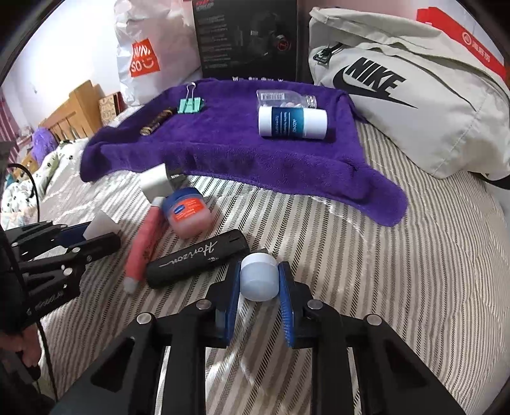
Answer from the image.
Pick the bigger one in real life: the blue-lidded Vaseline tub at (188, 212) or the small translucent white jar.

the blue-lidded Vaseline tub

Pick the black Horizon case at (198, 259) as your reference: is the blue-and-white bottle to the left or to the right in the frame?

right

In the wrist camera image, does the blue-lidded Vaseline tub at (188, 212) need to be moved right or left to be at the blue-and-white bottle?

right

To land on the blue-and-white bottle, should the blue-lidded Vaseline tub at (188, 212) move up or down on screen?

up

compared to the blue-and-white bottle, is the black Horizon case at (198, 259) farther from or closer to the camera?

closer

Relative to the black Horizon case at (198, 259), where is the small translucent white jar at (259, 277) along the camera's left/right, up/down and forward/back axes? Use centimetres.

right by 4.1 cm, then down by 0.3 cm, then back by 2.6 cm

